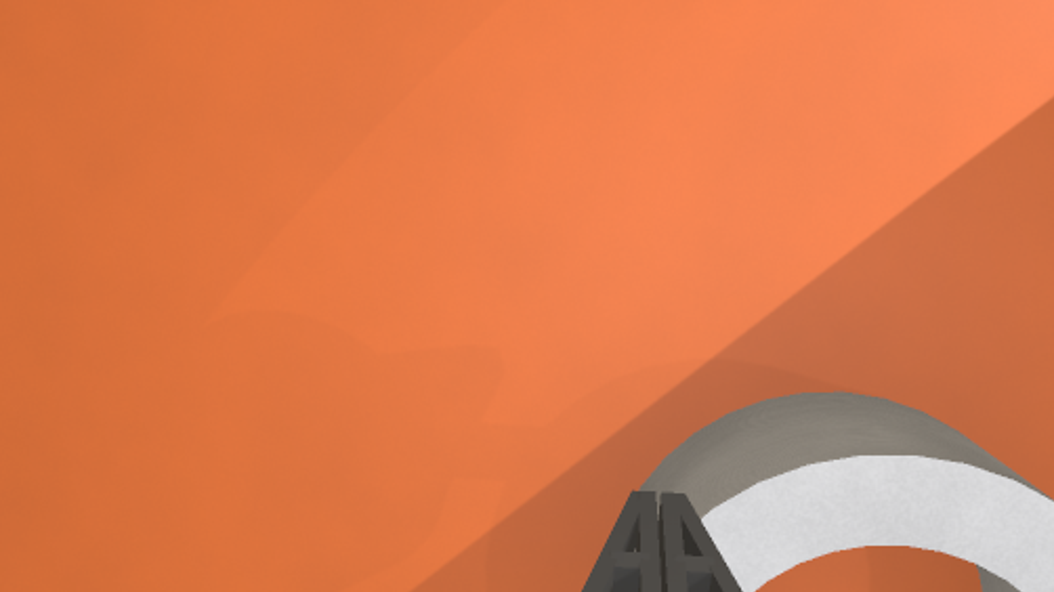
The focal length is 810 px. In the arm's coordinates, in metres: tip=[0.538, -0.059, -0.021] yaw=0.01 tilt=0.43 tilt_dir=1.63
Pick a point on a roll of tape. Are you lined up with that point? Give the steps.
Roll of tape: at (956, 502)
Where the gripper would land: (648, 403)
Error right in the image ≈ 0.055 m
Error up in the image ≈ -0.003 m
Image right, in the arm's axes = (cos(yaw), sin(yaw)) = (cos(0.01), sin(0.01)) = (1.000, 0.010)
Image up, in the arm's axes = (-sin(yaw), cos(yaw)) = (-0.010, 1.000)
Move = error right × image right + error up × image up = 0.055 × (1.000, 0.010) + (-0.003) × (-0.010, 1.000) = (0.055, -0.002) m
New position = tip + move = (0.538, -0.059) + (0.055, -0.002) = (0.593, -0.061) m
Distance to move = √(0.055² + (-0.002)²) = 0.055 m
Lined up (within 0.02 m)? 0.055 ≥ 0.02, so no
